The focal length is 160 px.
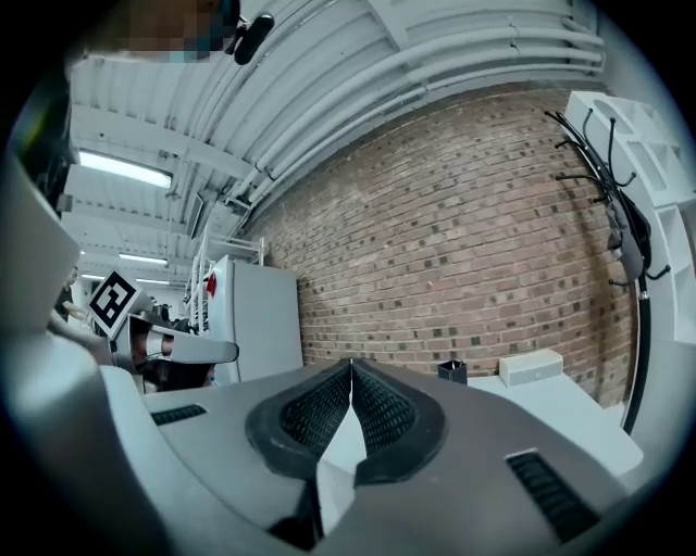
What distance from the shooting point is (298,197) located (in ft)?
4.958

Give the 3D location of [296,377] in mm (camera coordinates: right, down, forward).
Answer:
(-31, 55, 81)

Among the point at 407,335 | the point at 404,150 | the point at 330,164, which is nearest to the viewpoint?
the point at 407,335

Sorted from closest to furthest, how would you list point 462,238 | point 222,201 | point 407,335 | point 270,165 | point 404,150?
point 462,238 < point 407,335 < point 404,150 < point 270,165 < point 222,201

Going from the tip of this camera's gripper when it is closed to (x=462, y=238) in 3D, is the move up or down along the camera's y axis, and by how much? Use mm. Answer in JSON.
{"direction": "up", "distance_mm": 259}

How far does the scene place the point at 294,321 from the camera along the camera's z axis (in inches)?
46.26

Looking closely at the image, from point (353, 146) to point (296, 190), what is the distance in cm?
74.2

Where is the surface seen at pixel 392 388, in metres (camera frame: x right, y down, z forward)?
(0.020, 0.055, 0.072)

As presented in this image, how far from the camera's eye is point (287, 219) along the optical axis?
1575 millimetres

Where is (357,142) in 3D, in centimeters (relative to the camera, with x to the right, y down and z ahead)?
(4.6, -116.9, 116.0)

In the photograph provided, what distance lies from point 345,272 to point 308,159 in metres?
1.092

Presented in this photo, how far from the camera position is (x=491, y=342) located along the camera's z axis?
0.596 metres

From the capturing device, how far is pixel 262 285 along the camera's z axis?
1016mm

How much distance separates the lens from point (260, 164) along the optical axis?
122.6 cm

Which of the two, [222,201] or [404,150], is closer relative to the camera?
[404,150]

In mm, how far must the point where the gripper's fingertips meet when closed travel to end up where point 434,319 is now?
792

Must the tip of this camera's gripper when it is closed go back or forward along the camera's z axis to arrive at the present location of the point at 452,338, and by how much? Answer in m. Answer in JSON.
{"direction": "forward", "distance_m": 0.593}

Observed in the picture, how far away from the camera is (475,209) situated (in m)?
0.681

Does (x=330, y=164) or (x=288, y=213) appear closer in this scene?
(x=330, y=164)

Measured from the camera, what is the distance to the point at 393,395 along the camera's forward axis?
6.8 centimetres

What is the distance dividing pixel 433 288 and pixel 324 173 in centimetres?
133.4

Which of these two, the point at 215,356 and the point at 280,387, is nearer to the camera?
the point at 280,387

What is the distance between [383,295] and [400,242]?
0.321 m

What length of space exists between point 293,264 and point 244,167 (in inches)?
52.79

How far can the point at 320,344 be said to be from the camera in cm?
116.3

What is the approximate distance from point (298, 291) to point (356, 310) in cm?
59.1

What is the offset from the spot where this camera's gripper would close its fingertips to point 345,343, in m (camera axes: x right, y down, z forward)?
(-0.037, 0.373, 0.934)
